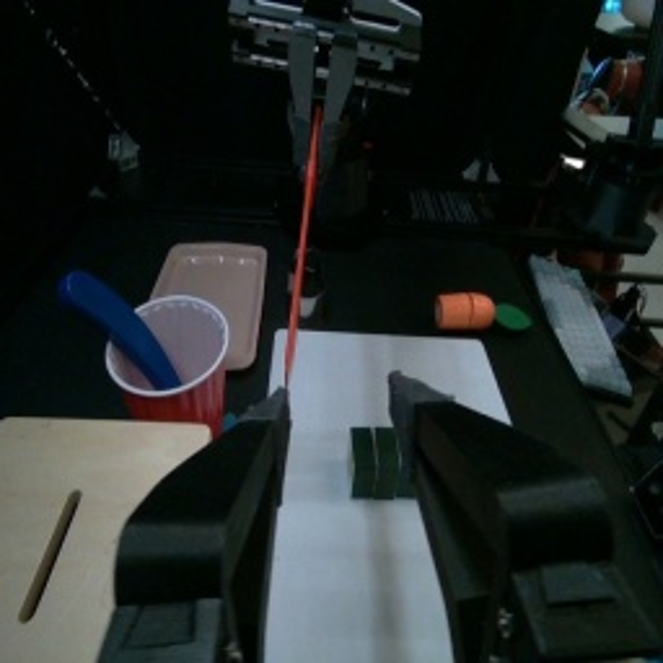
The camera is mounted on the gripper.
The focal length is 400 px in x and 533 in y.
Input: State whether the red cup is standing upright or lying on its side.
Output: The red cup is standing upright.
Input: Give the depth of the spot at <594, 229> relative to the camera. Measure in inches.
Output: 27.1 in.
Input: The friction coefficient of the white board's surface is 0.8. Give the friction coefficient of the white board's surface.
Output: 0.8
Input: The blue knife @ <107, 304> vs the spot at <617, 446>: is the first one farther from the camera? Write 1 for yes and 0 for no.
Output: 0
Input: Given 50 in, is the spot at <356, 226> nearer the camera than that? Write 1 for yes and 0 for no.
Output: 1
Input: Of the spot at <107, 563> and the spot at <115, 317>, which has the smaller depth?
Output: The spot at <107, 563>.
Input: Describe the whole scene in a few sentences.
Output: A dark gripper reaches over a black table where a dark green sliced block sits on a white board. Around it are a red cup holding a blue utensil, a pinkish tray, a light wooden board with a slot and an orange carrot-like toy with a green end. At the back, another mechanical gripper is near a long thin red strip.
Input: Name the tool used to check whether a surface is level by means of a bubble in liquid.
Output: A spirit level
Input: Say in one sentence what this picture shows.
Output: It shows a gripper's view of a dark tabletop with a white board, a dark green sliced block, a cup, a tray and a toy that looks like a carrot.
